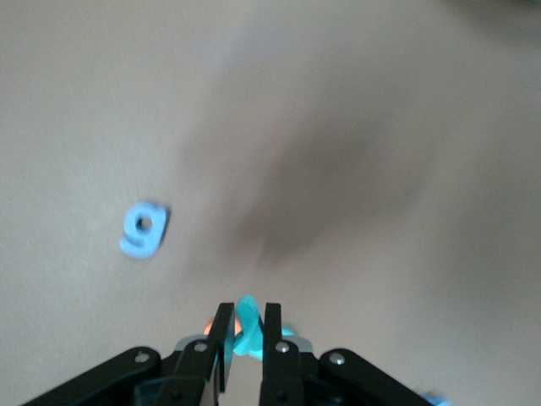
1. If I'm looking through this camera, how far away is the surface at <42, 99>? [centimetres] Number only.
19.2
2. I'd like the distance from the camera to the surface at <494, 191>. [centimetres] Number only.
24.7
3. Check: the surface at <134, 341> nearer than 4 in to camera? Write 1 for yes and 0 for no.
0
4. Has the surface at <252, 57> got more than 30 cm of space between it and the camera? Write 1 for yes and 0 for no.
0
